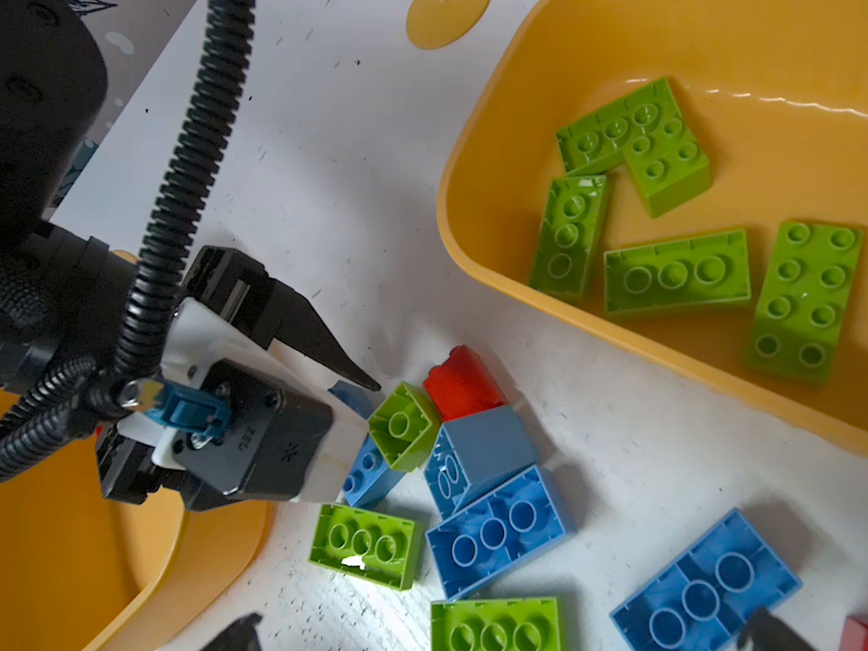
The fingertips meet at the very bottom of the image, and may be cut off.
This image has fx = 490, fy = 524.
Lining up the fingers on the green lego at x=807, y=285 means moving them 13 cm to the right and 2 cm up.
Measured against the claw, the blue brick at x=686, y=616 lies right.
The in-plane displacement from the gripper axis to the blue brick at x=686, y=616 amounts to 7 cm to the right and 8 cm down.
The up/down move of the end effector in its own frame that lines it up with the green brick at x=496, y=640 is 12 cm down.
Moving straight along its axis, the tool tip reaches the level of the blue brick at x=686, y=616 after 6 cm.
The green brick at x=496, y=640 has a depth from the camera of 22 cm.
